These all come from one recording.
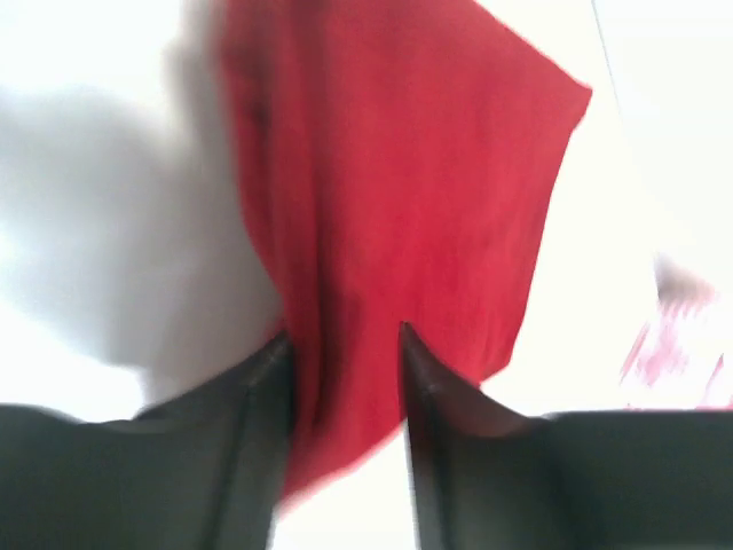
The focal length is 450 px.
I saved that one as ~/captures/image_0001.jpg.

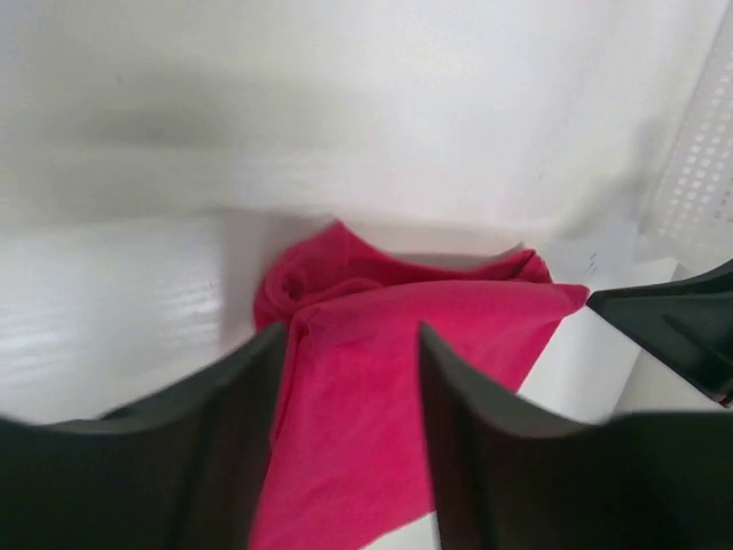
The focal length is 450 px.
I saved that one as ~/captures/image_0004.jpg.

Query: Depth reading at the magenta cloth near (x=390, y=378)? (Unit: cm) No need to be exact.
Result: roughly 23 cm
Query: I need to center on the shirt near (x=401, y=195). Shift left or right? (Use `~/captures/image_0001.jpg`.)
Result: right
